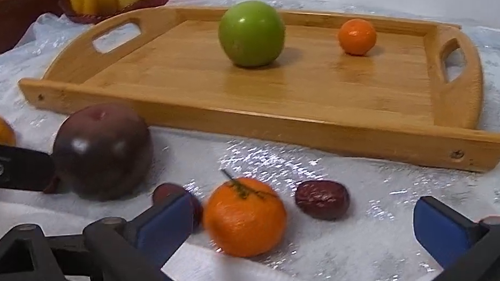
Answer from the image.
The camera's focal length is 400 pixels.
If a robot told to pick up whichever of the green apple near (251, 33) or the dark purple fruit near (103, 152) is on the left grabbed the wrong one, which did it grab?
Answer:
the green apple
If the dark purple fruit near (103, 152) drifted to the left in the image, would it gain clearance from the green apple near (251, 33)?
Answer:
yes
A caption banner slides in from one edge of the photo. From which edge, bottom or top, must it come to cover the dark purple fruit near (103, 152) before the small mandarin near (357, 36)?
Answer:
bottom
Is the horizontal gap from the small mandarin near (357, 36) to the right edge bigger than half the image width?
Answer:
no
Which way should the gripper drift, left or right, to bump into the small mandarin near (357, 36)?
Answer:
right
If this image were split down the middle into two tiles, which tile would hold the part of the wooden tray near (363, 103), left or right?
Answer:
right
